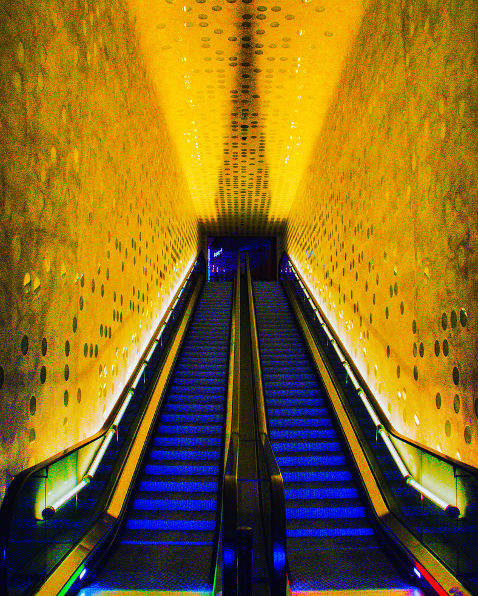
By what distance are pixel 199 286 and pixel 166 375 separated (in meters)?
5.54

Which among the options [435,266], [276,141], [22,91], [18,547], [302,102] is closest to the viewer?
[18,547]

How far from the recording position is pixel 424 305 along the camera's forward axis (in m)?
3.51

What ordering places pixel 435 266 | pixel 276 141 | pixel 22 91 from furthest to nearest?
pixel 276 141 > pixel 435 266 > pixel 22 91

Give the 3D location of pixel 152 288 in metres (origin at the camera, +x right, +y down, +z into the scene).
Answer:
(-1.34, -0.14, 6.92)

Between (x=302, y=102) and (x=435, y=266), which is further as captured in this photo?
(x=302, y=102)

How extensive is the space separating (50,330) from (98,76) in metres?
2.51

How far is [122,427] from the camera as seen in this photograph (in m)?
4.39

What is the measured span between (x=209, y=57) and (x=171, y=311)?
3.98 meters

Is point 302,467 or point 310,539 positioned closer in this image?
point 310,539

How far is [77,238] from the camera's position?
3.59 m

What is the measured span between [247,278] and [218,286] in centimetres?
160

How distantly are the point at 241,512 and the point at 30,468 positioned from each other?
4.06ft

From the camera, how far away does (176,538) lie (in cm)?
370

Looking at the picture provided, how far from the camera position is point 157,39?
555 centimetres

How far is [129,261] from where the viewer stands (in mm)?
5383

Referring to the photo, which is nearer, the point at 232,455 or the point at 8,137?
the point at 8,137

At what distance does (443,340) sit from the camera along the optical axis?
317 centimetres

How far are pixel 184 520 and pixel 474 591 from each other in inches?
92.1

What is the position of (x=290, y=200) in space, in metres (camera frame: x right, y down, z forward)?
(1.44, -2.72, 12.47)

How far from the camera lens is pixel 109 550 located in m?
3.48

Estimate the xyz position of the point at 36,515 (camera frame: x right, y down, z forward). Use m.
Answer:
(-1.10, 1.18, 2.43)

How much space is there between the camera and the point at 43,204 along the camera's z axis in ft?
9.75
